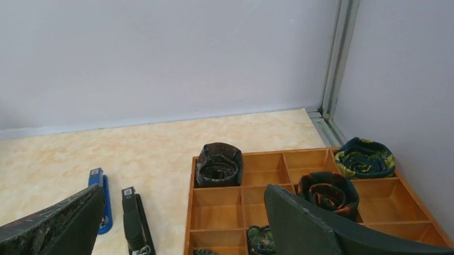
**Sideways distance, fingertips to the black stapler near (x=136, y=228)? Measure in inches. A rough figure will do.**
3 inches to the left

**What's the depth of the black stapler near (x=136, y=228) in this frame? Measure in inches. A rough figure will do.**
roughly 16 inches

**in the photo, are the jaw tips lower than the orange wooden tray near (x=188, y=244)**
no

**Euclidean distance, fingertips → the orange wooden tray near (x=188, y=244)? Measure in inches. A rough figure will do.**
roughly 11 inches

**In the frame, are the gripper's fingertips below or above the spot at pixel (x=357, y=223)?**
above

